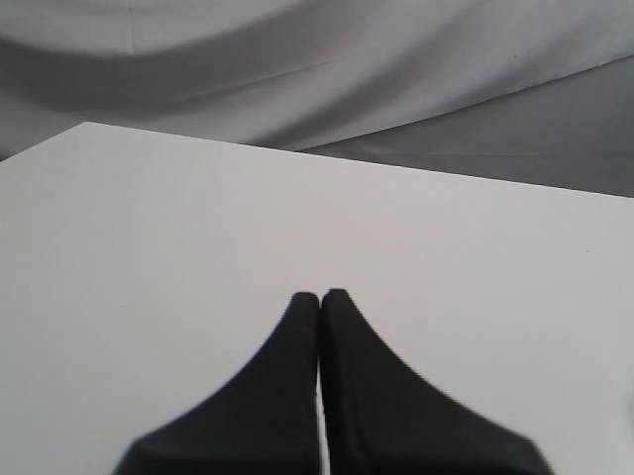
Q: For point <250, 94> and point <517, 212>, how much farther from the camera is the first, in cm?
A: Something like 55.1 centimetres.
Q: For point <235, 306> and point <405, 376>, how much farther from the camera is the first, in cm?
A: Something like 33.4 centimetres.
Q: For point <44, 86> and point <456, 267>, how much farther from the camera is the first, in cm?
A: Something like 72.9 centimetres.
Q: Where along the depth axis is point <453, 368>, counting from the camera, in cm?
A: I'd estimate 36.1 centimetres.
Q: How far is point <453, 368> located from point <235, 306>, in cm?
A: Close to 18.0 centimetres.
